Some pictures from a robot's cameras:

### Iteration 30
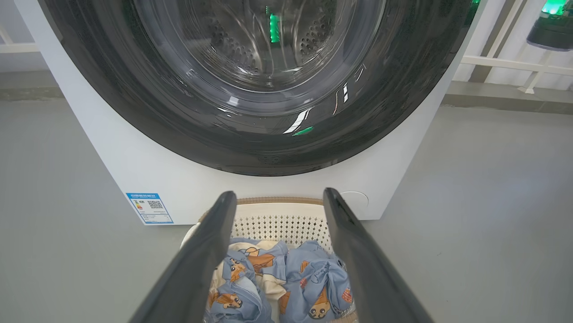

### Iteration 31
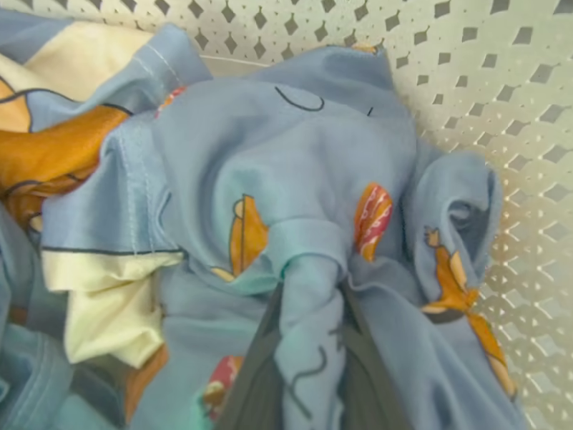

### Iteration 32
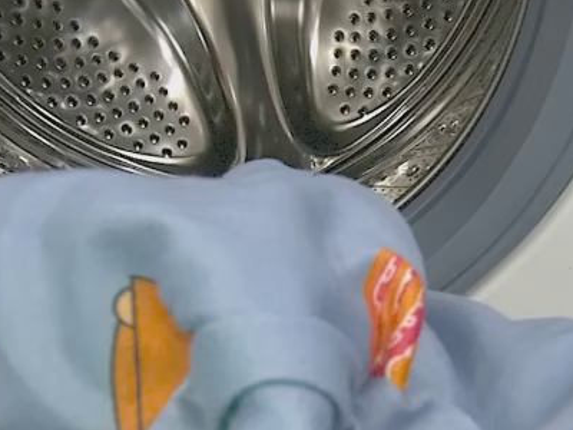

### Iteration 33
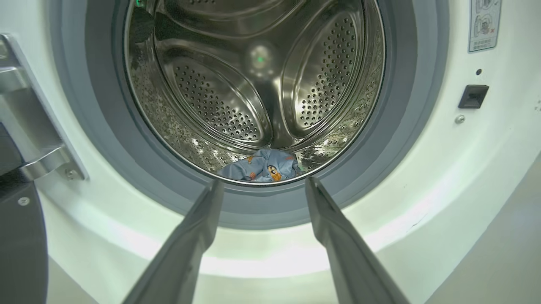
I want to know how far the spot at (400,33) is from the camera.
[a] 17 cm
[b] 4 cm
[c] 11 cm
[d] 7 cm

a

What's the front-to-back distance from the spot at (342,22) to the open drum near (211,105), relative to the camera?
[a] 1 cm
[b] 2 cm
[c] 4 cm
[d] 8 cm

d

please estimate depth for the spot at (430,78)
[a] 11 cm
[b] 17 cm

b

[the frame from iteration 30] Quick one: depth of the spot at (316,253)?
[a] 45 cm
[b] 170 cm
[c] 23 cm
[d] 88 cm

a

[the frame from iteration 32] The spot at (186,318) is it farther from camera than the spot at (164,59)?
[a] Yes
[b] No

b

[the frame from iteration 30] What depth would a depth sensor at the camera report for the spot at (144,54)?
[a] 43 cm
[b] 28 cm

b

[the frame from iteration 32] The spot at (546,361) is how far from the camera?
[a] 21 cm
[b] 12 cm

b

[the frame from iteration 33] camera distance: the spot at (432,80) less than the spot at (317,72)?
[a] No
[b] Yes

b

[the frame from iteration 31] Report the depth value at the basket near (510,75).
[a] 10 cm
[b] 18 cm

a

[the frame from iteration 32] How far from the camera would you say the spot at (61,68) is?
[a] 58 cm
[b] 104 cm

a

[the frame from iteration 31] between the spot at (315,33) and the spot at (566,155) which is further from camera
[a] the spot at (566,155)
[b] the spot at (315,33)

b

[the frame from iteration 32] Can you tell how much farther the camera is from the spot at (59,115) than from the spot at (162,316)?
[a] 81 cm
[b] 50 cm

b

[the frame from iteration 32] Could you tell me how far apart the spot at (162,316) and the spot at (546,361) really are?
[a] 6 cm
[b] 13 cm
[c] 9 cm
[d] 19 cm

a

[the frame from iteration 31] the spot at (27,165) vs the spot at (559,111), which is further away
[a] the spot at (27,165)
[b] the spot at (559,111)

a

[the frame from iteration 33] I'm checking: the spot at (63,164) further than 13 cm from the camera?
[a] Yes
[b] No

a

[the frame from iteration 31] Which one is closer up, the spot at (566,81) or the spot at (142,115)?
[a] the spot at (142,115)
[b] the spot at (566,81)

b

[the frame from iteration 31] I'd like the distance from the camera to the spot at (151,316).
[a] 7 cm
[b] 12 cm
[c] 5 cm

b

